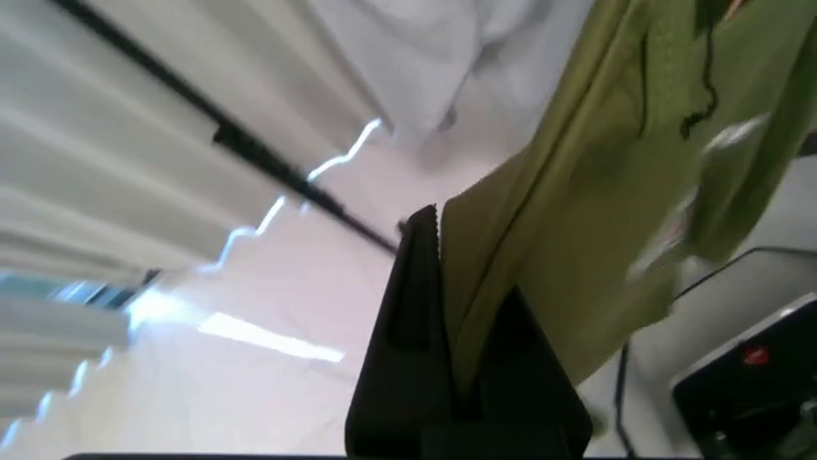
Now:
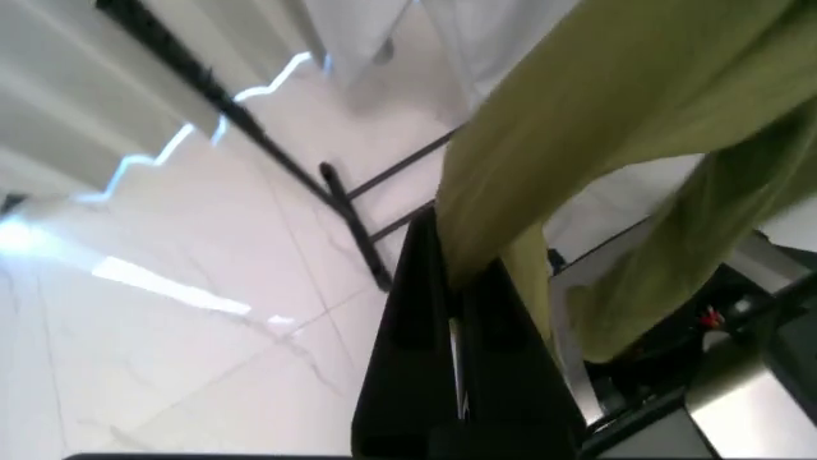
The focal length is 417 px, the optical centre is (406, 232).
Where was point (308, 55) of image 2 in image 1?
[378, 122]
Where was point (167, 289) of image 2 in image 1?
[272, 346]
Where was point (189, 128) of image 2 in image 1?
[281, 201]
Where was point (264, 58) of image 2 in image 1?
[340, 129]
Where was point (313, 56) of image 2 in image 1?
[383, 124]
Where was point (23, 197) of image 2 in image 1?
[158, 272]
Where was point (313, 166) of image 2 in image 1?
[390, 227]
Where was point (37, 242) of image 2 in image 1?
[169, 309]
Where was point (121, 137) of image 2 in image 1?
[229, 214]
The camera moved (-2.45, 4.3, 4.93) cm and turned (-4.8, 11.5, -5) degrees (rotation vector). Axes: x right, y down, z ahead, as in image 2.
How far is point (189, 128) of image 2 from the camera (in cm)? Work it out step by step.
Same point in image 1: (281, 201)
Lens distortion: small
Without the rotation = (281, 201) rotated by (4.8, -11.5, 5) degrees = (186, 145)
Parallax in y = 145 - 128 = 17 px
Pixels from centre = 145 - 232 = -87 px
Depth = (focal length · move down - pixels from centre · move ahead) / parallax = (417 · 4.3 - (-87) · 4.93) / 17 = (1793.1 - (-428.91)) / 17 = 2222.01 / 17 = 130.7 cm
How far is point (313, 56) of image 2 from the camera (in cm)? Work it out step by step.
Same point in image 1: (383, 124)
Lens distortion: small
Without the rotation = (383, 124) rotated by (4.8, -11.5, 5) degrees = (307, 76)
Parallax in y = 76 - 56 = 20 px
Pixels from centre = 76 - 232 = -156 px
Depth = (focal length · move down - pixels from centre · move ahead) / parallax = (417 · 4.3 - (-156) · 4.93) / 20 = (1793.1 - (-769.08)) / 20 = 2562.18 / 20 = 128.1 cm
